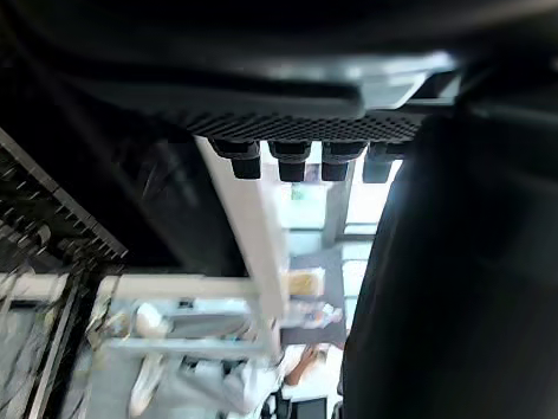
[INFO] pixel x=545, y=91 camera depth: 4.5 centimetres
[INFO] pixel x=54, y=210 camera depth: 43.9 centimetres
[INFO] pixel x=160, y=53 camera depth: 5.0 centimetres
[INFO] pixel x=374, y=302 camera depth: 6.3 centimetres
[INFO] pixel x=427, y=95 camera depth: 5.1 centimetres
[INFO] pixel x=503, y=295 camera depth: 4.6 centimetres
